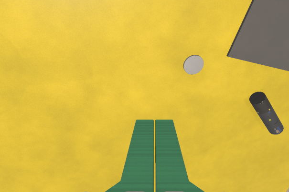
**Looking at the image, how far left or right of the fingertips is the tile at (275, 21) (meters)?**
0.120 meters to the right.

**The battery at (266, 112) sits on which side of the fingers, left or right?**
It's right for the battery at (266, 112).

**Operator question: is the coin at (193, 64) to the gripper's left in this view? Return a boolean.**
false

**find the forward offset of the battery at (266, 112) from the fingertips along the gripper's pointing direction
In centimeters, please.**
13.3 centimeters ahead.

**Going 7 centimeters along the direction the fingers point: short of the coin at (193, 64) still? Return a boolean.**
true

